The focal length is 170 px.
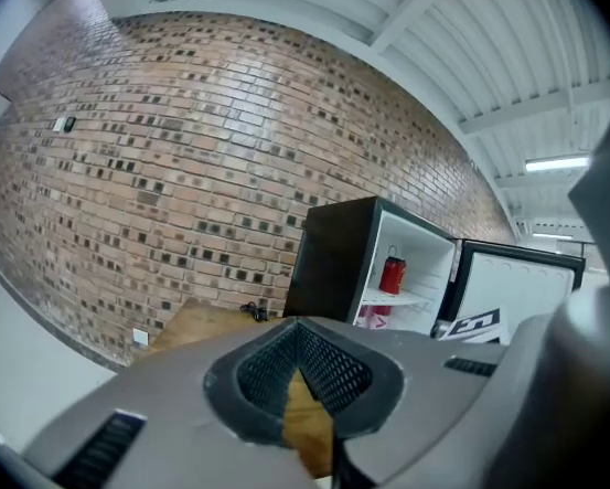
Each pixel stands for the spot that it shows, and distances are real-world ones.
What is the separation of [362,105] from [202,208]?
3.608 feet

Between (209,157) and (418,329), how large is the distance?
1083mm

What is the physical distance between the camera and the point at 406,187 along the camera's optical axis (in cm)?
100.8

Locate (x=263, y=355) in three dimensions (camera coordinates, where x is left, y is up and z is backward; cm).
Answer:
(2.0, -5.6, -7.4)

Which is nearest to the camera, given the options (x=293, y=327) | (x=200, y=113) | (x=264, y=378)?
(x=264, y=378)

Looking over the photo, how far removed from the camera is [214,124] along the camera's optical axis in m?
0.595

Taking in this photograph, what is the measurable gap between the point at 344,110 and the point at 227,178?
0.768m

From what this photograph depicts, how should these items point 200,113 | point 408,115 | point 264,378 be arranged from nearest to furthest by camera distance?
point 264,378
point 200,113
point 408,115

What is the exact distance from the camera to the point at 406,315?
555 millimetres

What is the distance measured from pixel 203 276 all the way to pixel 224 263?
0.118 metres

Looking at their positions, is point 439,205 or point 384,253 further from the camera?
point 439,205

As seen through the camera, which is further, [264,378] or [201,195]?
[201,195]

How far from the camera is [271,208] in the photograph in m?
0.743

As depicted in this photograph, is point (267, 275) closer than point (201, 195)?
No

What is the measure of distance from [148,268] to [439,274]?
1172 mm

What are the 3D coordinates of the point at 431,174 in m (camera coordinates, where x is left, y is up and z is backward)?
(-1.022, 0.535, -1.099)

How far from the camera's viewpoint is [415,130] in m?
0.995

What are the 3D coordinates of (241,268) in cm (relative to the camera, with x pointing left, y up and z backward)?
(29.3, -11.5, -73.0)

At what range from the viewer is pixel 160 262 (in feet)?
1.972

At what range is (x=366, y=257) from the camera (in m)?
0.310

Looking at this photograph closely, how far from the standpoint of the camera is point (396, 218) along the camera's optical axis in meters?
0.327

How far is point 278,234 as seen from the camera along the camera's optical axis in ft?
2.526

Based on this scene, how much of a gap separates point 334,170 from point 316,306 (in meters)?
0.688
